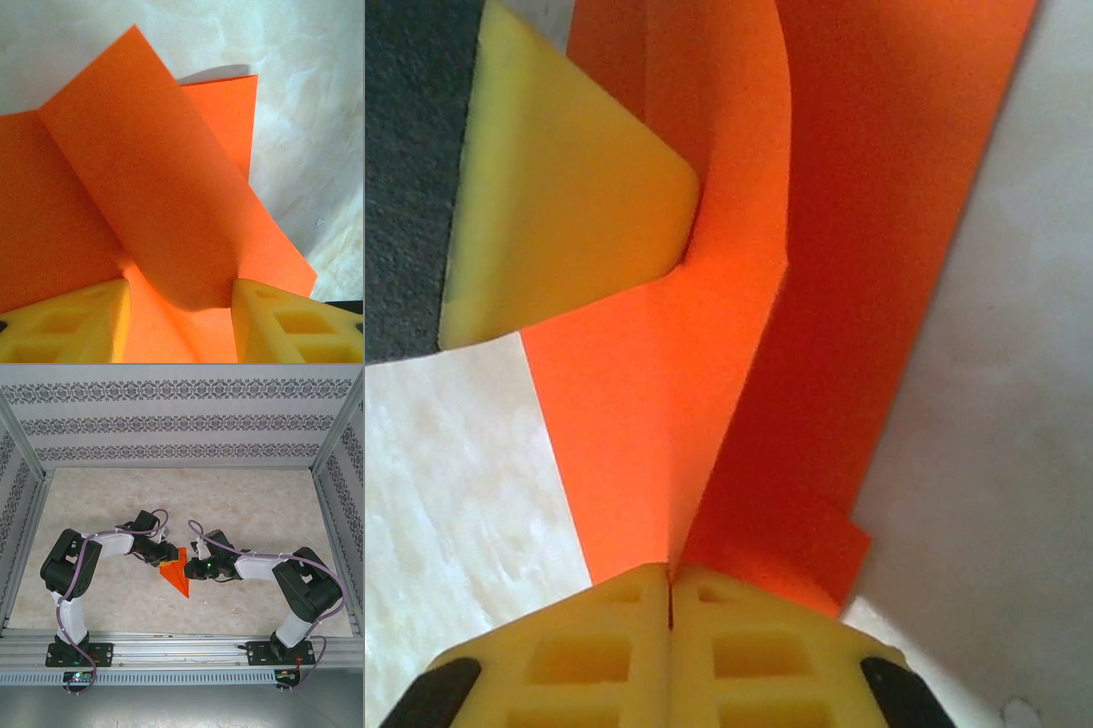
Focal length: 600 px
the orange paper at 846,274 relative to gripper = 28 mm to the right; 46 mm up; 21 mm forward.
